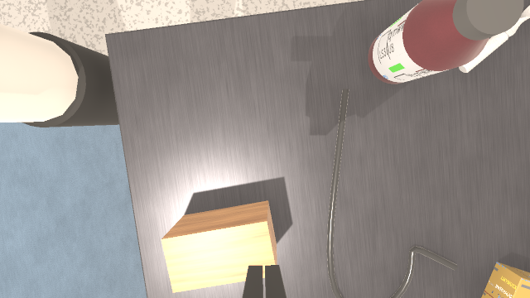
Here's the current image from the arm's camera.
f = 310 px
Point (366, 93): lateral and vertical shift needed to align the TCP? Right by 102 millimeters and up by 100 millimeters
To get my fingers lined up with the drill bit, which way and how far do I move sideways? Right by 216 millimeters
How far forward is the block at (219, 246), measured from the fingertips along where the gripper points? About 112 millimeters
Along the hand's own axes, what displacement gets it to point (464, 100)? Right by 198 millimeters, up by 93 millimeters and forward by 171 millimeters
tcp to the drill bit along the approach axis, how far About 160 millimeters
